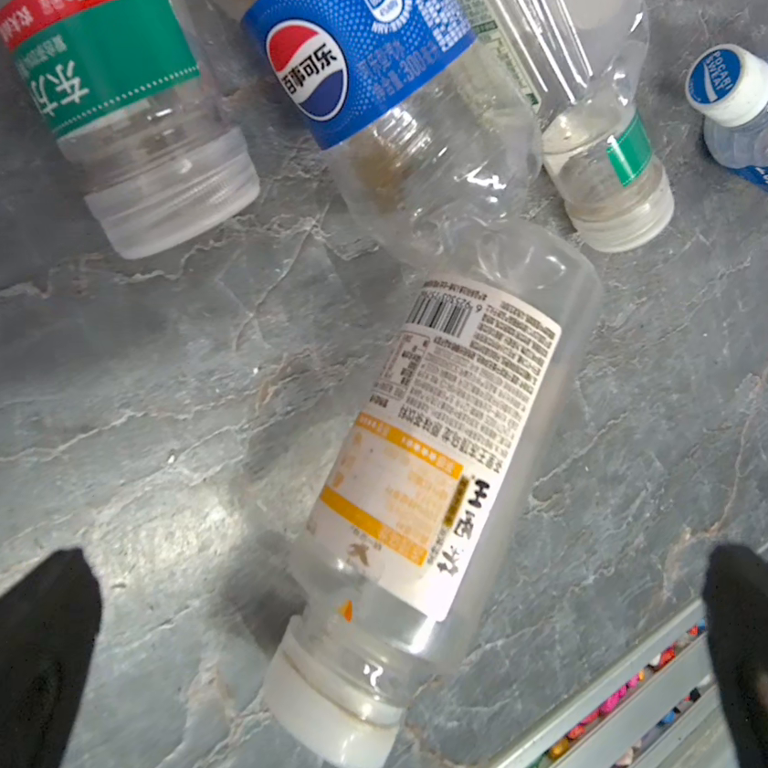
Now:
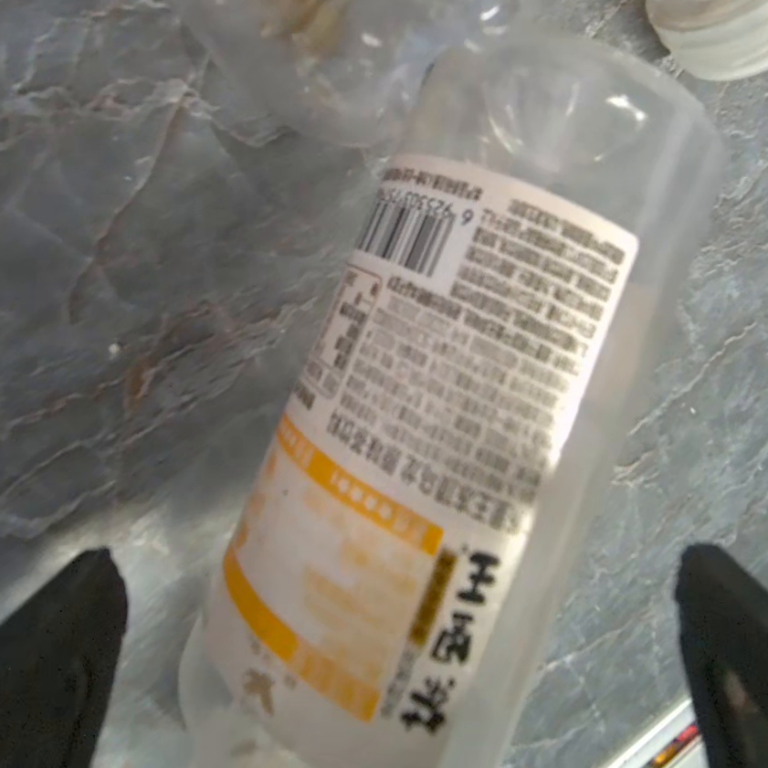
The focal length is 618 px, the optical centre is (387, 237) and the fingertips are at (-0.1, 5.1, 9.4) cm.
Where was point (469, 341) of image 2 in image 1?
[479, 370]
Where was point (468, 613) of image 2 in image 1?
[473, 511]
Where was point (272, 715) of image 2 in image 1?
[367, 565]
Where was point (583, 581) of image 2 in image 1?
[513, 582]
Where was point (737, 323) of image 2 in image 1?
[615, 411]
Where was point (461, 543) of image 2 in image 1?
[471, 474]
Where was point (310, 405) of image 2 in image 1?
[384, 405]
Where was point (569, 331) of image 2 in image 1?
[527, 370]
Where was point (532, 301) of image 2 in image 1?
[510, 353]
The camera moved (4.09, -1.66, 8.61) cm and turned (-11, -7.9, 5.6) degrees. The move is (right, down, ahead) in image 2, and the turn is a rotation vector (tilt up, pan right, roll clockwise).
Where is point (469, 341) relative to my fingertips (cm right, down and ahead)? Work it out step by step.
Same point in image 1: (479, 370)
Lens distortion: small
With the camera's turn undone = (479, 370) rotated by (11, 7.9, -5.6) degrees = (573, 238)
Disparity in x = 573 − 469 = 104 px
Pixels from centre = 573 − 387 = 186 px
Depth = (focal length × move right − pixels from centre × move ahead) / disparity = (618 × 4.09 − 186 × 8.61) / 104 = (2527.62 − 1601.46) / 104 = 926.16 / 104 = 8.9 cm
Right of the camera = (x − centre x) × depth / focal length = (469 − 387) × 8.9 / 618 = 1.2 cm
Down from the camera = (y − centre y) × depth / focal length = (341 − 237) × 8.9 / 618 = 1.5 cm
Offset = (right, down, depth) − fingertips = (1.2, 1.5, 8.9) − (-0.1, 5.1, 9.4) = (1.3, -3.6, -0.5) cm
If I closed now, would that point be between the fingertips? no
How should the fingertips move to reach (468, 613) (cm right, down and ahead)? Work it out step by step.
Same point in image 1: (473, 511)
Lens distortion: small
With the camera's turn undone = (473, 511) rotated by (11, 7.9, -5.6) degrees = (574, 372)
Disparity in y = 372 − 613 = -241 px
Pixels from centre = 372 − 237 = 135 px
Depth = (focal length × move down − pixels from centre × move ahead) / disparity = (618 × (-1.66) − 135 × 8.61) / (-241) = (-1025.88 − 1162.35) / (-241) = -2188.23 / (-241) = 9.1 cm
Right of the camera ≈ 1.2 cm
Down from the camera ≈ 5.2 cm
Offset = (right, down, depth) − fingertips = (1.2, 5.2, 9.1) − (-0.1, 5.1, 9.4) = (1.3, 0.1, -0.3) cm
If I closed now, would that point be between the fingertips? yes
